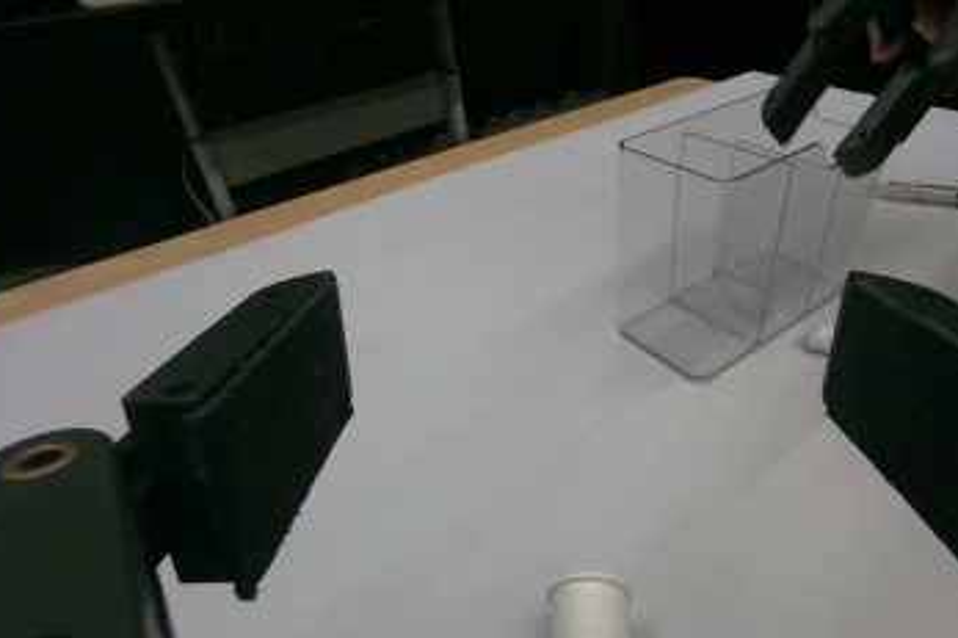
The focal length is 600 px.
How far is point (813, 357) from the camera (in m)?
0.296
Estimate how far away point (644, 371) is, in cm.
29.7
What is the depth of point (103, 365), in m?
0.327
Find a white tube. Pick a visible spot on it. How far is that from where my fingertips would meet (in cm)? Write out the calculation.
Where the fingertips would meet: pixel (600, 342), depth ≈ 11.2 cm
White tube: pixel (589, 597), depth ≈ 17.9 cm
Ahead = object depth - fingertip depth = 17.9 - 11.2 = 6.7 cm
Right of the fingertips ≈ 0.3 cm
Down from the fingertips ≈ 7.8 cm
Straight-line distance = sqrt(ahead^2 + right^2 + down^2) = sqrt(6.7^2 + 0.3^2 + 7.8^2) = 10.3 cm
